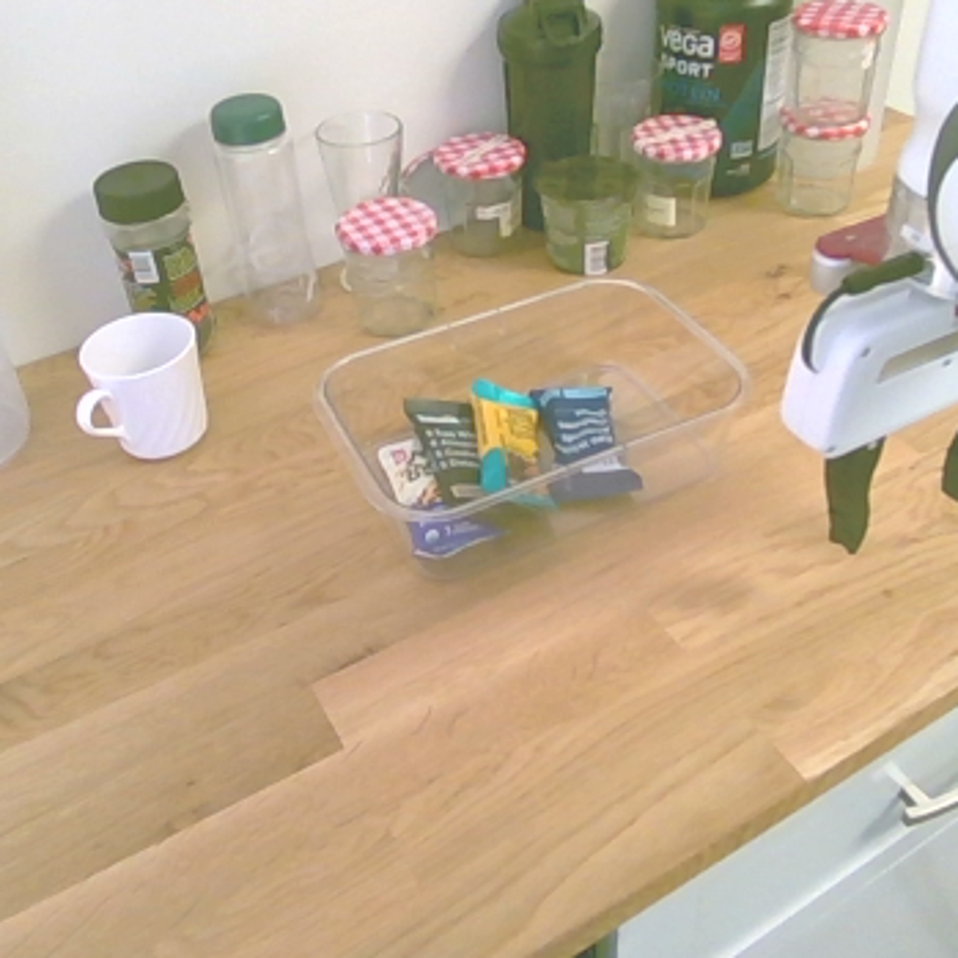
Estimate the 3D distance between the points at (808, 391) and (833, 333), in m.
0.033
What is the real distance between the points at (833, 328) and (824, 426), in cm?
5.0
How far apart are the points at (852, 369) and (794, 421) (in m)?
0.046
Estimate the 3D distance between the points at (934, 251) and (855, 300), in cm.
4.3
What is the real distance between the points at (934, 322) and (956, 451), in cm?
15.4
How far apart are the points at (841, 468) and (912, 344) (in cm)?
9.1
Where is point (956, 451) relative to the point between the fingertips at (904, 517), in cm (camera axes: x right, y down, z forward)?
3.2, -3.9, 0.1
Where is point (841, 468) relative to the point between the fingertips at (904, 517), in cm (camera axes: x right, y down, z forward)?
-5.6, -3.4, -5.2
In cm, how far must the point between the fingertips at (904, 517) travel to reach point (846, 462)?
8.9
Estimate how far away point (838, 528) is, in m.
0.627
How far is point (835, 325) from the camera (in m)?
0.516
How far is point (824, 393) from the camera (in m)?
0.525
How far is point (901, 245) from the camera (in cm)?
52.7
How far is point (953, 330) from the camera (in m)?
0.543
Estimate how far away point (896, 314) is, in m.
0.514
